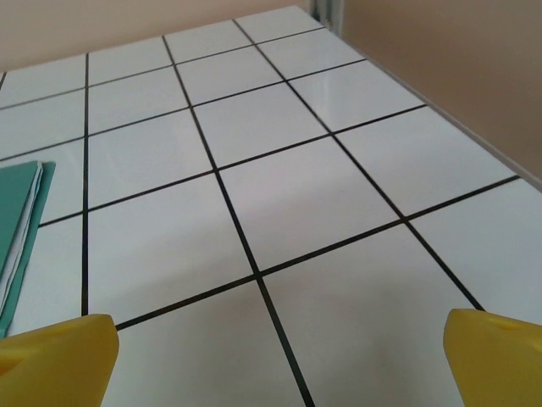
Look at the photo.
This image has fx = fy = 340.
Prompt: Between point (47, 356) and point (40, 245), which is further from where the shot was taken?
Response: Point (40, 245).

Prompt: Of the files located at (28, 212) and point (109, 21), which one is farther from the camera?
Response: Point (109, 21).

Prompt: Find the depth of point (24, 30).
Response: Approx. 400 mm.

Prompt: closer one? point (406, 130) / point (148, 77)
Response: Point (406, 130).

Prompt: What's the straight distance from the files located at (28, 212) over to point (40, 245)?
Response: Approx. 35 mm.

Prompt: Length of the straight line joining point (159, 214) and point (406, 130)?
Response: Approx. 205 mm.

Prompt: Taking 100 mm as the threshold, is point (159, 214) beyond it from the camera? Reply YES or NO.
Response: YES.

